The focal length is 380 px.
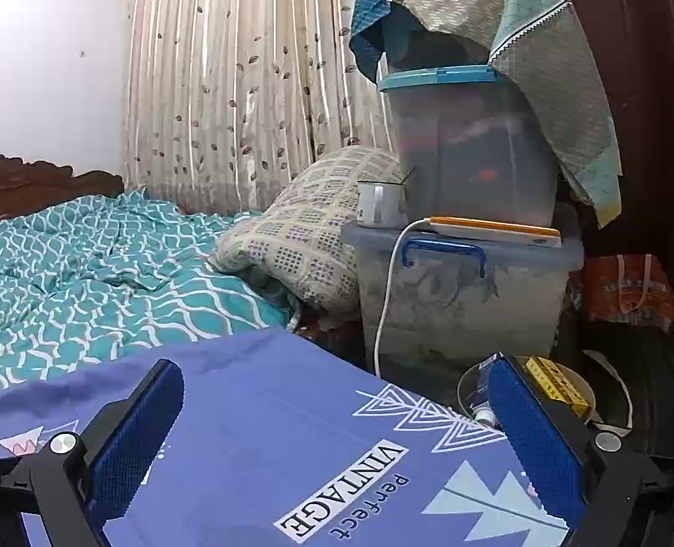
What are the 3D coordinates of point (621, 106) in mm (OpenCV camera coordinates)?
(1105, -635, 1069)

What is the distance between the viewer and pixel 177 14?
5.552ft

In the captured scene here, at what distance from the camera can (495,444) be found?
38.2 cm

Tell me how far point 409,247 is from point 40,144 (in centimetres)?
226.5

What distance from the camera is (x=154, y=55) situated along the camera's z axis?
186.6 cm

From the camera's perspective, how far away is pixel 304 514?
1.034 ft

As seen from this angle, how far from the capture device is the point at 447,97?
0.615m

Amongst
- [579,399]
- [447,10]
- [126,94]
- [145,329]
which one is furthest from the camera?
[126,94]

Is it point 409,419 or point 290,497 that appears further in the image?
point 409,419

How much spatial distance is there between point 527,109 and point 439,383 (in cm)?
55.6

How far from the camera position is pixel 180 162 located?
1.936 metres

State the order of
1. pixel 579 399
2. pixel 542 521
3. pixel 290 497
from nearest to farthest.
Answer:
pixel 542 521
pixel 290 497
pixel 579 399

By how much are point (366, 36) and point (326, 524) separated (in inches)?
34.09

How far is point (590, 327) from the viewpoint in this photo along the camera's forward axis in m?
1.017

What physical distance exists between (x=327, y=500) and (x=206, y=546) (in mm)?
128

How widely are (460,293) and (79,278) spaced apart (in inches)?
48.60

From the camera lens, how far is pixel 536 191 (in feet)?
1.974

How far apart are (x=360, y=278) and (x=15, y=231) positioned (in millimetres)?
1851

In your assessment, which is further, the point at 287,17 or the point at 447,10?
the point at 287,17

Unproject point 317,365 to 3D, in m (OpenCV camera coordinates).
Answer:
(-0.031, 0.150, 0.608)

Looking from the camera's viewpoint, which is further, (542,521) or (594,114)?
(594,114)

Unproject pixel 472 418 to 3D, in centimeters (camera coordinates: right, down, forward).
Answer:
(17.6, 19.2, 45.4)

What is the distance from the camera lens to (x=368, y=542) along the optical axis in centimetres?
27.8
